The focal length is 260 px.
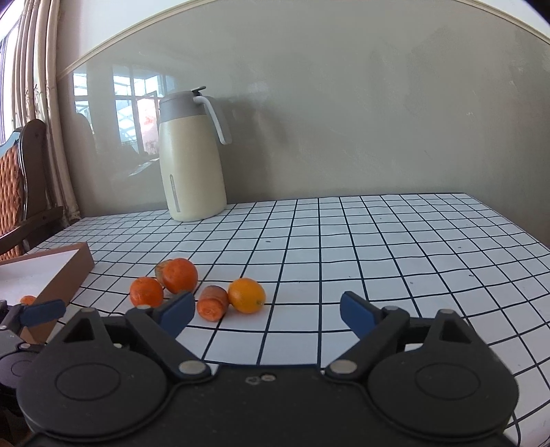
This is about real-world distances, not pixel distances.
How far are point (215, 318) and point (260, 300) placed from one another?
0.047m

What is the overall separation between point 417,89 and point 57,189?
111.9 centimetres

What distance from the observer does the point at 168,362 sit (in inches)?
2.26

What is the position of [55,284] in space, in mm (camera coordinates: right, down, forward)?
(-283, 65, 245)

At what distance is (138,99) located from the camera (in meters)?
0.566

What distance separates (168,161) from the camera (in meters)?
0.477

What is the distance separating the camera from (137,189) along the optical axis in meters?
0.672

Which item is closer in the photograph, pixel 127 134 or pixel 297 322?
pixel 297 322

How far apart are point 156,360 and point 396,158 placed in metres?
0.603

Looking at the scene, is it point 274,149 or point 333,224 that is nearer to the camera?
point 333,224

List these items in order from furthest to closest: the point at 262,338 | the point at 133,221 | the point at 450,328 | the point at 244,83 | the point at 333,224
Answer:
1. the point at 133,221
2. the point at 244,83
3. the point at 333,224
4. the point at 262,338
5. the point at 450,328

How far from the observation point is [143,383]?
47 mm

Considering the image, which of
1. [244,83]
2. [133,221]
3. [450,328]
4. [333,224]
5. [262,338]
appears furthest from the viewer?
[133,221]

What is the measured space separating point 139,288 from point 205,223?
0.265 metres

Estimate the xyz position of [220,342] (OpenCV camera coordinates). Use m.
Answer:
(-0.043, 0.094, 0.208)

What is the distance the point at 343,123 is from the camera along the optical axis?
0.518 m

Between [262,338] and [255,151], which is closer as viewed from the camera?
[262,338]

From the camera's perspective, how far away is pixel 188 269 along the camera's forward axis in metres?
0.274

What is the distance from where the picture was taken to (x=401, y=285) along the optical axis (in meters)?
0.245

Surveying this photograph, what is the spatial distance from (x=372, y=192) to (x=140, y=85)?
0.670 meters

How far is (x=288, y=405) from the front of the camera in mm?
45

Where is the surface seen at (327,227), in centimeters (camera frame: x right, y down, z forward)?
(9.2, -1.2, 40.9)

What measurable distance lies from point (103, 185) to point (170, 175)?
1.300ft
